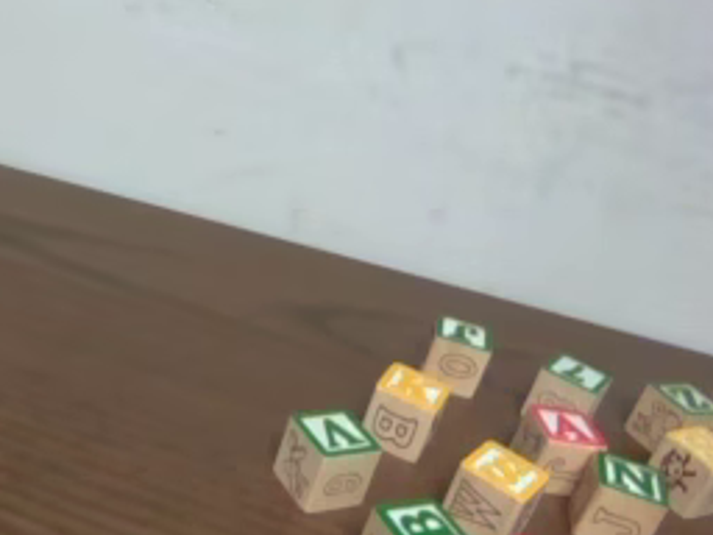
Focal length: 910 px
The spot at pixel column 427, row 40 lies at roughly 583 mm from the camera.
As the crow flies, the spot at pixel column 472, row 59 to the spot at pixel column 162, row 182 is 213 mm.
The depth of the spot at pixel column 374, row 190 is 621 mm.
